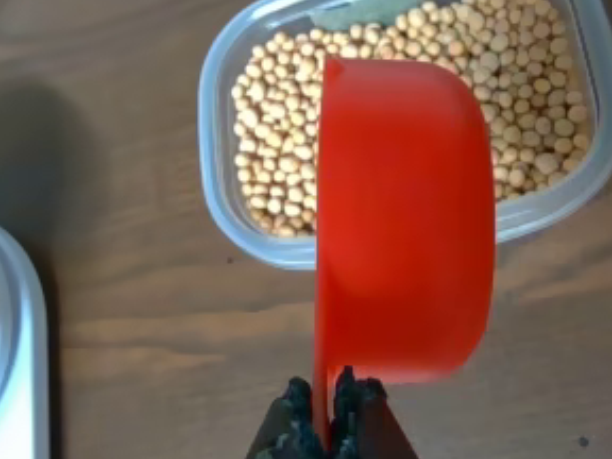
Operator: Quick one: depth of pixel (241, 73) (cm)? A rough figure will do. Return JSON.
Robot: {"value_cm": 29}
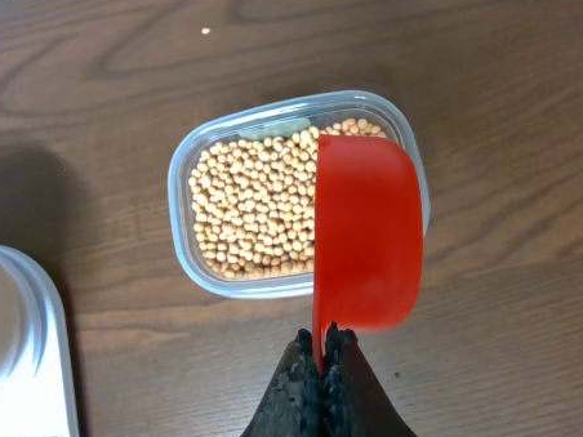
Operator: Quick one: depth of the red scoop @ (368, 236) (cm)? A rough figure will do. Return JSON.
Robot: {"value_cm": 10}
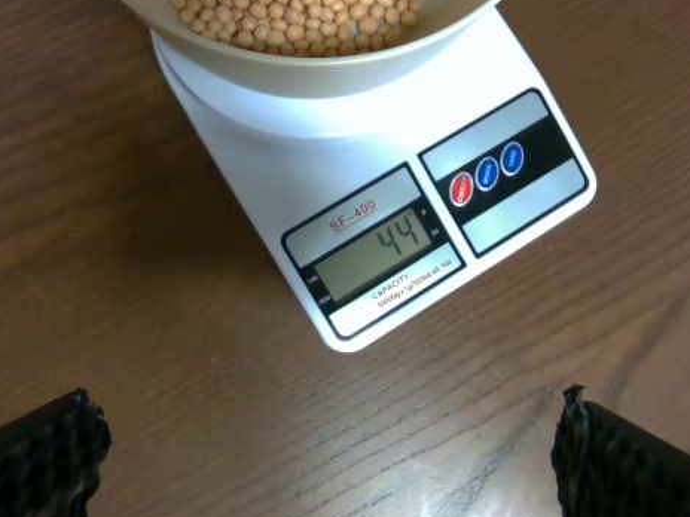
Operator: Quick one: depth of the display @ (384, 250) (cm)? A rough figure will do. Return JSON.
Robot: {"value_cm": 22}
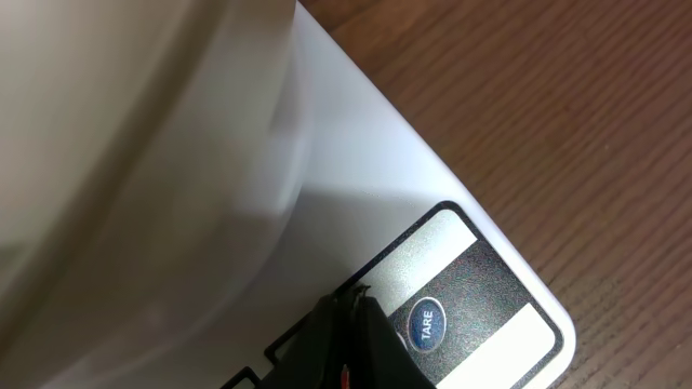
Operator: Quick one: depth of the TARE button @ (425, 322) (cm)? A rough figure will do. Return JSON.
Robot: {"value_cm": 10}
